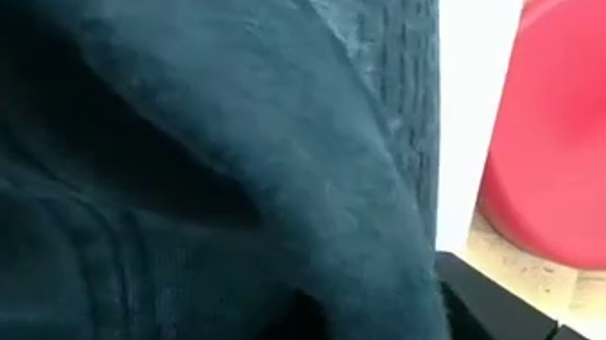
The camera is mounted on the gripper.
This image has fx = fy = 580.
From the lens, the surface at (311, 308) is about 0.078m away.
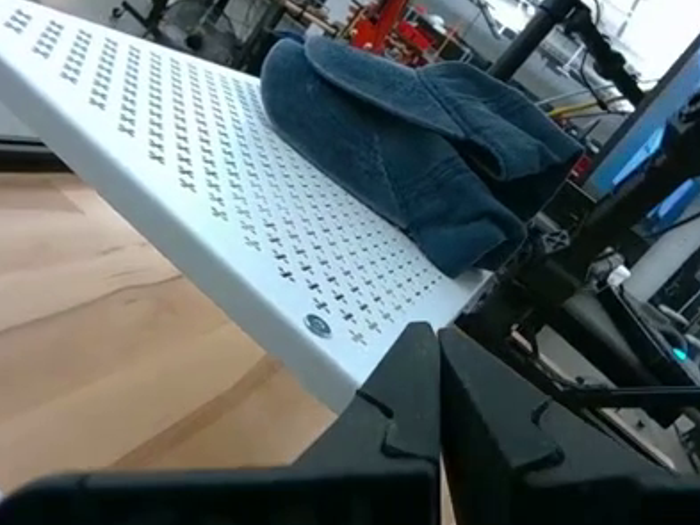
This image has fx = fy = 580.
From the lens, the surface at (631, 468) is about 0.059m away.
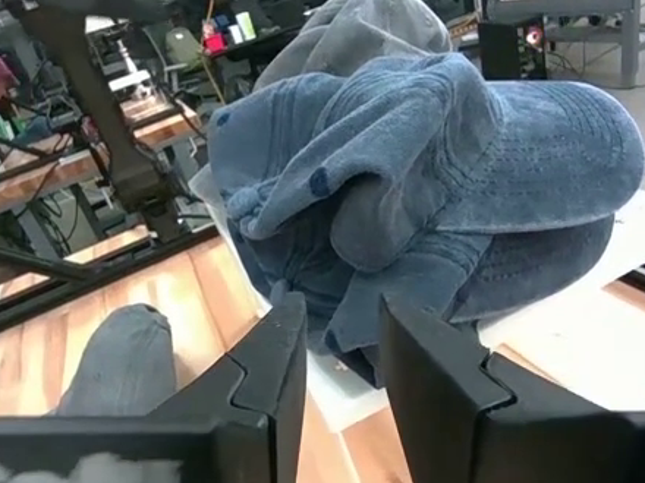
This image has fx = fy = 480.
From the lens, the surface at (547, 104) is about 0.230m away.
